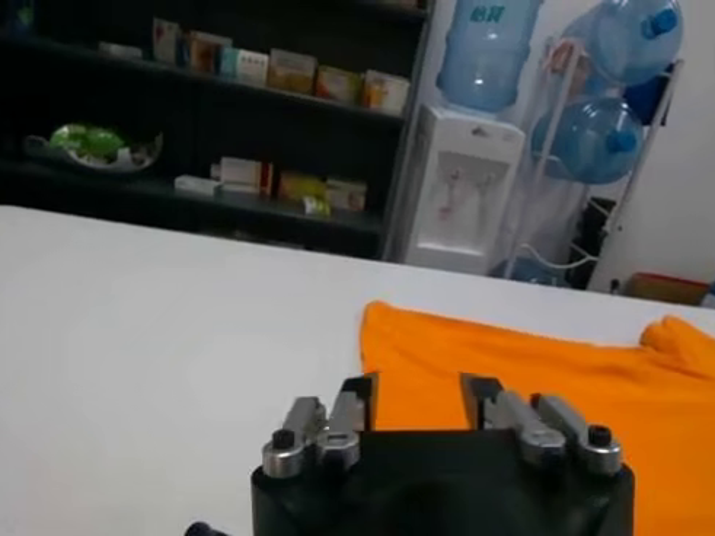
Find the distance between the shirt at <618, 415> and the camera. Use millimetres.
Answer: 386 millimetres
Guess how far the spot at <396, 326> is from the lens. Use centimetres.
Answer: 45.9 centimetres
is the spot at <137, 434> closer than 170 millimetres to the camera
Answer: No
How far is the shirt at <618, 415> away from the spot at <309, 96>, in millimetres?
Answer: 1367 millimetres
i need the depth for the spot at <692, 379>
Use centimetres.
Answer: 45.2 centimetres
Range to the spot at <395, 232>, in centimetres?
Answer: 177.2 centimetres
